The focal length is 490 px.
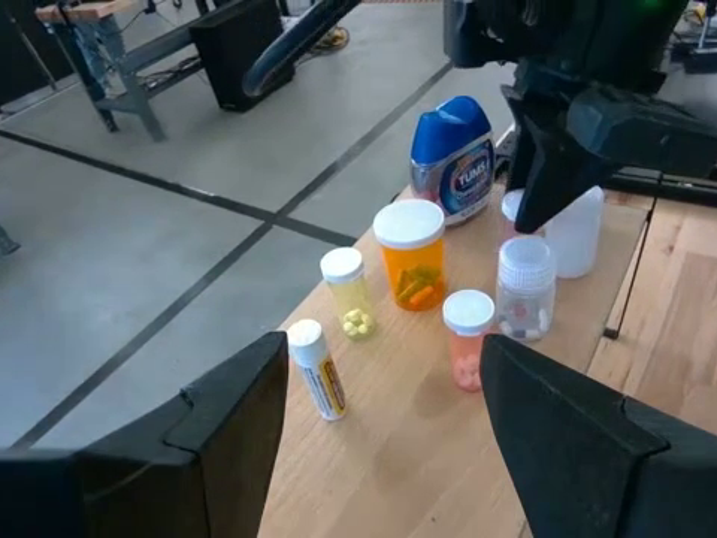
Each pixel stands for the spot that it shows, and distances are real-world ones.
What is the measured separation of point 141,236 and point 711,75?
269.4 cm

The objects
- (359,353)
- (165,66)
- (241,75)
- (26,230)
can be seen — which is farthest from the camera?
(165,66)

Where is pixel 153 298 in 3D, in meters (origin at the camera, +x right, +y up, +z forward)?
(-0.848, -0.120, 1.972)

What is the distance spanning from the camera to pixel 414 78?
3.098m

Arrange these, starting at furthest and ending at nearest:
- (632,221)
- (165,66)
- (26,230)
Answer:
(165,66), (26,230), (632,221)

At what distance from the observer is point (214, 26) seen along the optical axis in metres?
2.843

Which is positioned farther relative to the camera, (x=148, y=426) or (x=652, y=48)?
(x=652, y=48)

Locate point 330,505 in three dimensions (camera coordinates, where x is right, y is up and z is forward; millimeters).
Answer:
(-15, -125, 253)

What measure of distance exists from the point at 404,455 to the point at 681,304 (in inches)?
14.64

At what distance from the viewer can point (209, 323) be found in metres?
1.796

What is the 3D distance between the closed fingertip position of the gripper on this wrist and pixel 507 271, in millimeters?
193

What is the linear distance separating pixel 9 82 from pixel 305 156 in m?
3.039

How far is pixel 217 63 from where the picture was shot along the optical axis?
301.1cm

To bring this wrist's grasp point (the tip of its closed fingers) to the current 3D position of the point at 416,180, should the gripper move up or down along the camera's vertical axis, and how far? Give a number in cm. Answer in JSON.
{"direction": "up", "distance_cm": 8.7}

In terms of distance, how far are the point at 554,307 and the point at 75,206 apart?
9.727ft

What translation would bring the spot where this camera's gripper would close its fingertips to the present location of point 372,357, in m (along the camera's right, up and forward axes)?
(0.001, -0.039, 0.210)

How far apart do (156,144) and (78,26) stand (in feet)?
2.513

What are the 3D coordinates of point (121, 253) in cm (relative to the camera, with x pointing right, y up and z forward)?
(-112.3, 7.4, 226.1)

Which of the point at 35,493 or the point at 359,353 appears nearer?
the point at 35,493

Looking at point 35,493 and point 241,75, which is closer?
point 35,493

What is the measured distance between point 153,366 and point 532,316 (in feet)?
5.440

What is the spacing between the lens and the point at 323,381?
10.40 inches

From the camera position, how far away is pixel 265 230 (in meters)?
2.172

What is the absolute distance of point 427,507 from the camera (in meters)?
0.244

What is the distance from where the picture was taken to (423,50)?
134.40 inches

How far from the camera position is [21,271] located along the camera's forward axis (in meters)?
2.308

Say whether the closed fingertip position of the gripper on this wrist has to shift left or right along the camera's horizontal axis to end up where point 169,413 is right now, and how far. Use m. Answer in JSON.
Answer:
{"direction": "left", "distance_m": 0.034}
